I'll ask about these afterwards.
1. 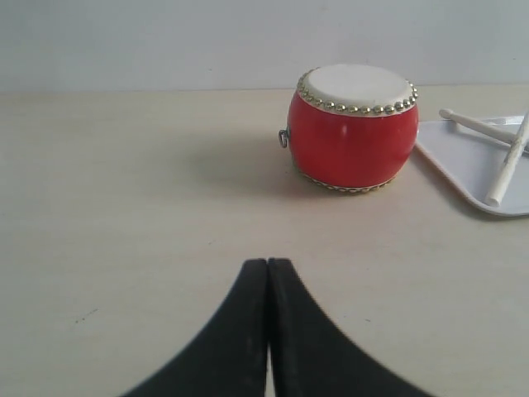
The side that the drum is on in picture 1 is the right.
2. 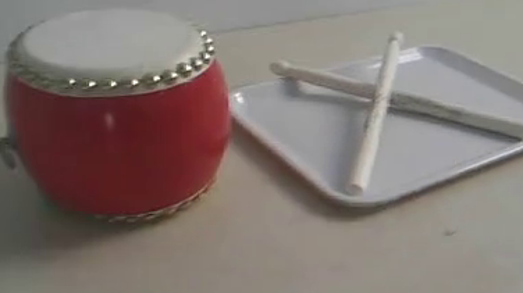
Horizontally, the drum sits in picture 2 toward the left.
